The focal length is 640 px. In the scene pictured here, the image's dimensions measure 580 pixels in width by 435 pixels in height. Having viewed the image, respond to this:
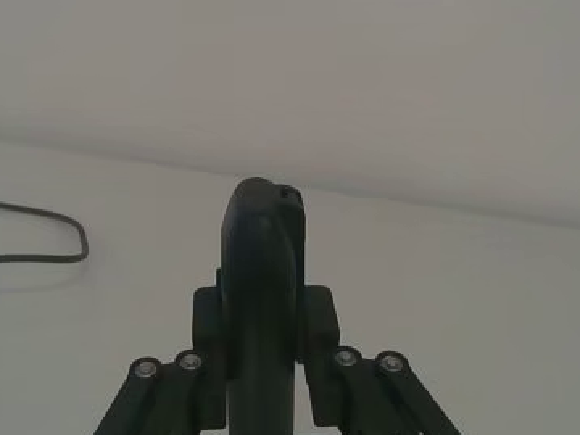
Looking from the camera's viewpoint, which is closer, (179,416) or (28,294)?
(179,416)

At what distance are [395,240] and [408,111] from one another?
0.394ft

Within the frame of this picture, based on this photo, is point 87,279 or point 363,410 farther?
point 87,279

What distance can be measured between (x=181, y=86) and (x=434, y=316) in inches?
12.66

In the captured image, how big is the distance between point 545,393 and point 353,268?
15.8 cm

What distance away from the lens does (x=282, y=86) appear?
58.5 centimetres

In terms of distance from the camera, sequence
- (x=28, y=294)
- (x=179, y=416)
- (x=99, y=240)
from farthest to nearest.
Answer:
(x=99, y=240)
(x=28, y=294)
(x=179, y=416)

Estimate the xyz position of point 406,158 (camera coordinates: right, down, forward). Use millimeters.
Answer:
(106, -55, 594)

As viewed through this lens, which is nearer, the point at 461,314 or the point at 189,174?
the point at 461,314

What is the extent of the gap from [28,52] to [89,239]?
249mm

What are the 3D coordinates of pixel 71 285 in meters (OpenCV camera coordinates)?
(-0.162, 0.051, 0.461)

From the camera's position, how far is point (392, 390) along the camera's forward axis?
0.149 m

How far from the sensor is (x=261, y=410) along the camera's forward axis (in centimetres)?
16.4

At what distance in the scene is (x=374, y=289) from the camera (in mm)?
481

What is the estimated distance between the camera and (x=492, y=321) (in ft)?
1.510

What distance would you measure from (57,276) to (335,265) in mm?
213

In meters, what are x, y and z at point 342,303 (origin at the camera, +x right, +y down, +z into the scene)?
(0.036, 0.061, 0.465)

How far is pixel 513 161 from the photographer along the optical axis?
1.881 feet

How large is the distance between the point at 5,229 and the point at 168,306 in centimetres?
17.3

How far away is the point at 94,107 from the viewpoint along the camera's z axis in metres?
0.642

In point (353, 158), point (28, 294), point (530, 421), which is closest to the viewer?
point (530, 421)

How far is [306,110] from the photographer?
59.2 centimetres

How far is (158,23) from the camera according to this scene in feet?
1.907
